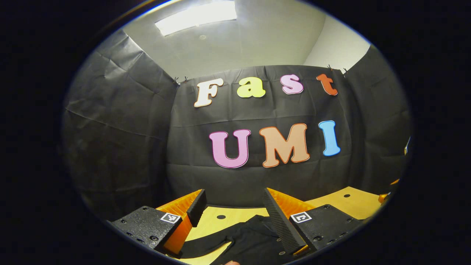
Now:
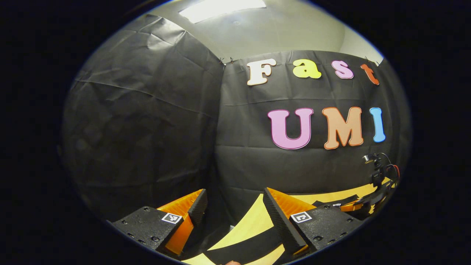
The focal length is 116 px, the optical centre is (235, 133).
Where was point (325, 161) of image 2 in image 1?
[266, 178]
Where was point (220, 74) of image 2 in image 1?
[172, 95]
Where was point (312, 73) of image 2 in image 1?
[256, 91]
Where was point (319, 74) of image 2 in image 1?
[263, 92]
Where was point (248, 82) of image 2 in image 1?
[195, 104]
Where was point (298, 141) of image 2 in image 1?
[237, 161]
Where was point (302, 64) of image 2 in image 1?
[248, 82]
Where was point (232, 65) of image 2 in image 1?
[185, 85]
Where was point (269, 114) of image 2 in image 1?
[210, 135]
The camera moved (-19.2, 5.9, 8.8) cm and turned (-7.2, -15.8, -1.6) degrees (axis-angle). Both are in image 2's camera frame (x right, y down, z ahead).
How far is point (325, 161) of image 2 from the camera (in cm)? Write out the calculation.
In image 1: (266, 178)
Lens distortion: too large to triangulate
Estimated depth ≈ 55.3 cm
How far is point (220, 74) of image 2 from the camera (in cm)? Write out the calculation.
In image 1: (172, 95)
Lens distortion: too large to triangulate
Estimated depth ≈ 100.5 cm
